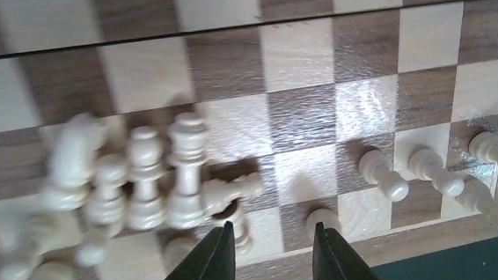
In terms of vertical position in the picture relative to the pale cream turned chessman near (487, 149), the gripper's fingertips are further down.
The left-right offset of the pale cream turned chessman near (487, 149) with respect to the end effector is 11 centimetres to the right.
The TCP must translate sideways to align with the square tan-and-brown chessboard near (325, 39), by 2 centimetres to the right.
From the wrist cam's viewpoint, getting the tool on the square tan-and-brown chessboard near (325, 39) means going up.
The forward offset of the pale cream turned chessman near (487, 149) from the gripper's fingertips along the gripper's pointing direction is 8 centimetres.
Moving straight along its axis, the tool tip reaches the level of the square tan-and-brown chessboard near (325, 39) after 7 centimetres.
